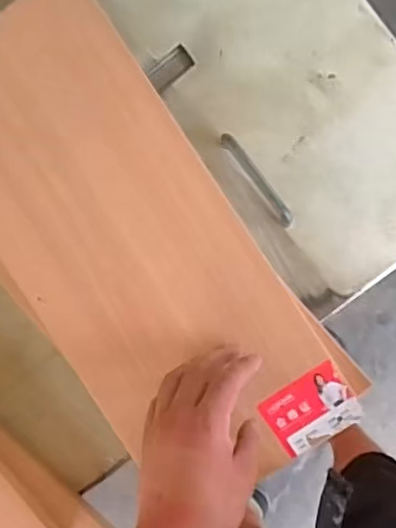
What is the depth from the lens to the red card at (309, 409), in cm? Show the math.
Edges: (273, 434), (348, 386)
Physical size across the view ≈ 7.4 cm
Apparent size = sqrt((348 - 273)^2 + (434 - 386)^2) = 89 px
Focal length ≈ 640 px
Depth = focal length * physical size / apparent size = 640 * 7.4 / 89 = 53.2 cm
